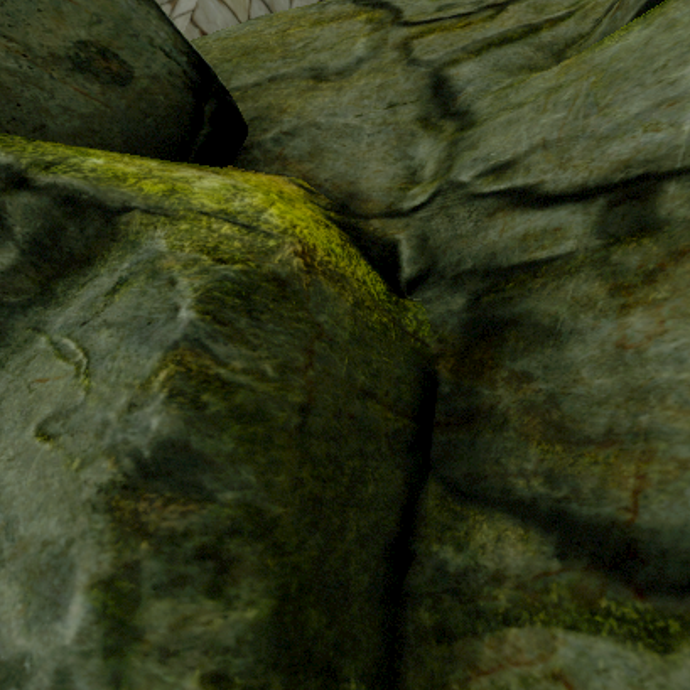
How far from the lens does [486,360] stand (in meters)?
1.14

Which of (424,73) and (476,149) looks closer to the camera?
(476,149)

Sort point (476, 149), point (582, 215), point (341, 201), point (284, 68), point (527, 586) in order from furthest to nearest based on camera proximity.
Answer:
point (284, 68) → point (341, 201) → point (476, 149) → point (582, 215) → point (527, 586)

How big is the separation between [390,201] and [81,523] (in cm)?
118

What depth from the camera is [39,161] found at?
122 cm

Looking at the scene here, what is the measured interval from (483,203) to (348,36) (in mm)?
1130

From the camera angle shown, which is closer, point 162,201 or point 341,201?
point 162,201

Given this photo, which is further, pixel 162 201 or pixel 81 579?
pixel 162 201

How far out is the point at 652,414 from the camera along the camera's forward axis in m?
0.79

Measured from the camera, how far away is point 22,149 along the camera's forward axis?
1267mm

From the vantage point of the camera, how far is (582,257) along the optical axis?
1.05 metres

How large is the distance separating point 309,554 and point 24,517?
42cm

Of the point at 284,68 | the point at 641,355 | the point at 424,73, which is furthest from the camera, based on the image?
the point at 284,68

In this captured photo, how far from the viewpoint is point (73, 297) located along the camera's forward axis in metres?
1.09

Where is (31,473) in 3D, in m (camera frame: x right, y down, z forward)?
(-0.49, 0.20, 0.83)

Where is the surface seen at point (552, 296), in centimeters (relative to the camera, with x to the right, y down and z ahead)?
(41, -9, 107)

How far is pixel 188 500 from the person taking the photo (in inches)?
28.6

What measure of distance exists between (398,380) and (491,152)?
67 cm

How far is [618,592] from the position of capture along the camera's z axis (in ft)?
2.12

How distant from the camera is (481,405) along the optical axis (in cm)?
108

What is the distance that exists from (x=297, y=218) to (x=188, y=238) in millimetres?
297

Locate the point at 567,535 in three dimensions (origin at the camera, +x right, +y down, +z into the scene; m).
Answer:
(0.32, 0.28, 0.75)

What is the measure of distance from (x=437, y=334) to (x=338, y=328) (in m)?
0.31
